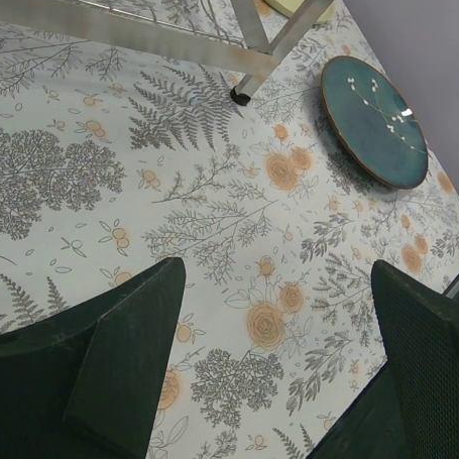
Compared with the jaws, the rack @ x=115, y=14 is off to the left.
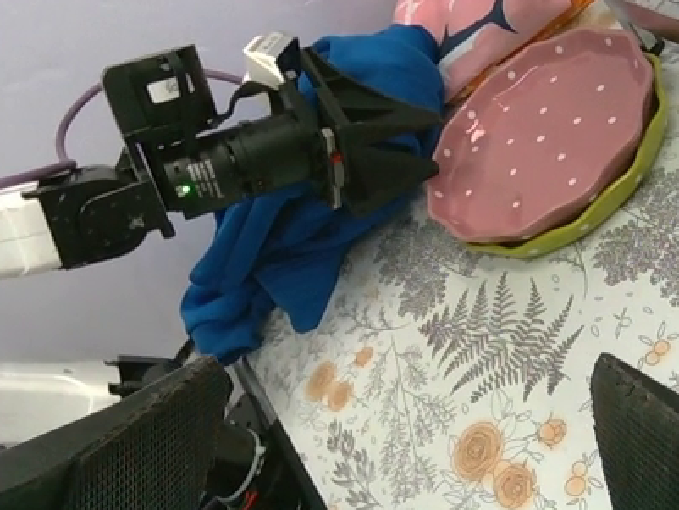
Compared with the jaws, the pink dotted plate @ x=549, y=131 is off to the right.
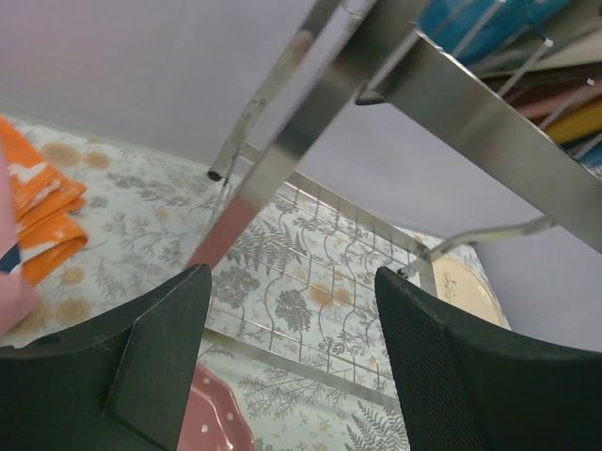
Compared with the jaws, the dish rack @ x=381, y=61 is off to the right.
